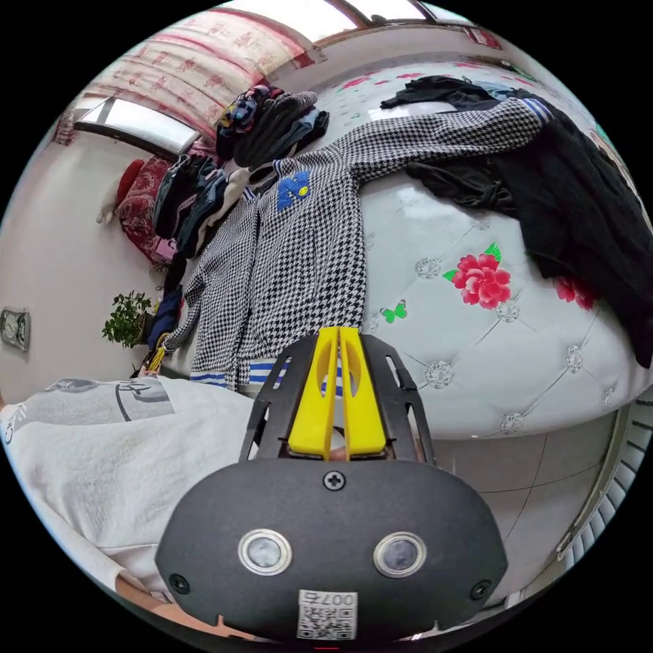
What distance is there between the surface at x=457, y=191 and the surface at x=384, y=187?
13.6 centimeters.
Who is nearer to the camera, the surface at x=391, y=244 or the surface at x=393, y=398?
The surface at x=393, y=398.
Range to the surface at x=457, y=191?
20.9 centimeters.
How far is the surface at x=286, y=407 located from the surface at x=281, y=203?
47.9 centimeters.
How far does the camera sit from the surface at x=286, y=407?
7.2 centimeters.
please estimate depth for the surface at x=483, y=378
17.4 centimeters.
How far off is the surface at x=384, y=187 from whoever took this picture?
28.9 centimeters.
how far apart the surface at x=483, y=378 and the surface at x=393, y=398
19.0 centimeters.
